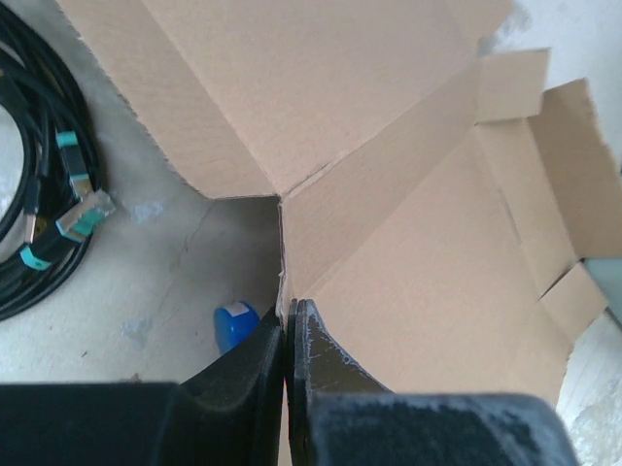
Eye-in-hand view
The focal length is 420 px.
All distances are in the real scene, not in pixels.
[request] Measure how far pixel [138, 166] and pixel [228, 55] are from each other. A rough figure will do.
[reply] My estimate is 10 cm.
[request] In three-dimensional space, how far apart are pixel [149, 446] and pixel [351, 96]? A rough figure will do.
[reply] 22 cm or so.
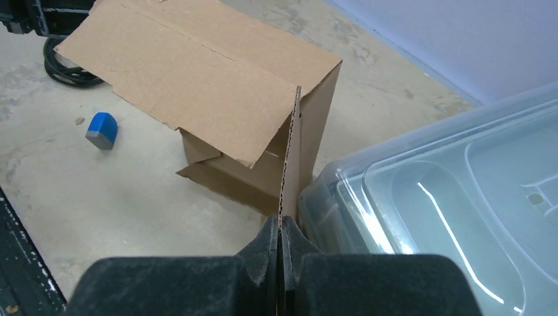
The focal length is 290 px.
[request] Measure how far pixel [79, 275] and pixel [259, 112] are from each other. A rough figure will do.
[reply] My estimate is 39 cm.
[request] In three-dimensional space, how far apart are pixel [22, 28] and pixel [516, 53]? A rough figure will do.
[reply] 65 cm or so.
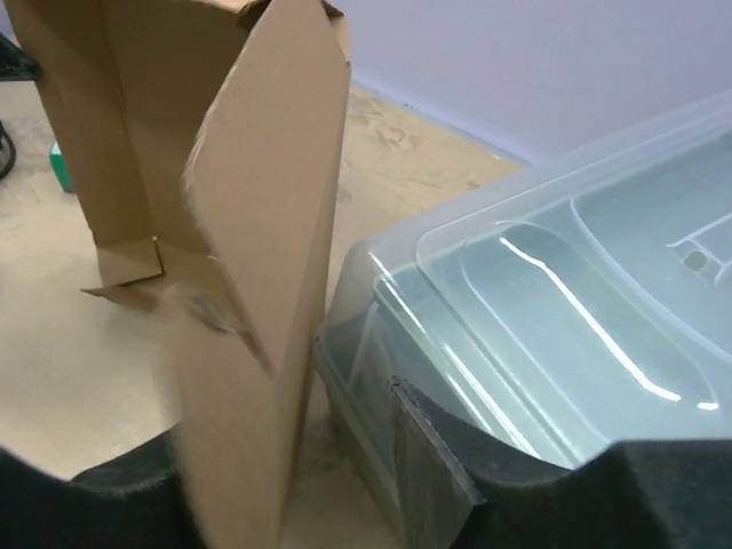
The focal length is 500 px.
[request] Measure how far pixel [412, 230] and pixel [348, 199] are from each other. A rough figure will do.
[reply] My estimate is 31 cm.
[request] In three-dimensional space, how far apart are pixel [627, 110] and pixel [538, 199]? A rough figure will do.
[reply] 36 cm or so.
